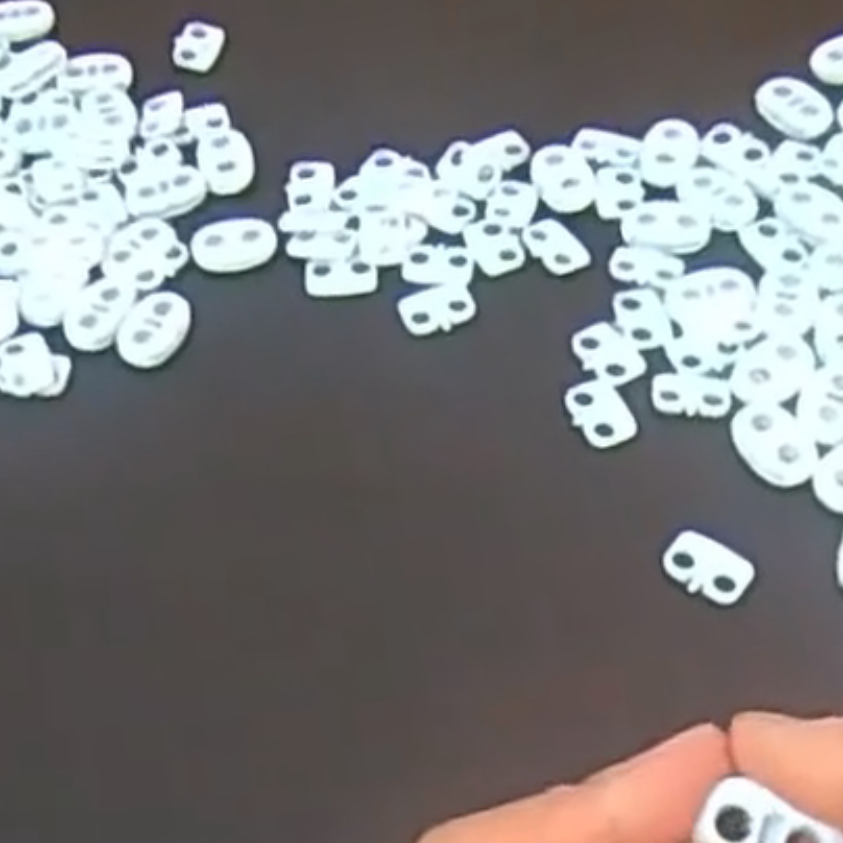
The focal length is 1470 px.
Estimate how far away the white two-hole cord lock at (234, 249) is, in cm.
39.1
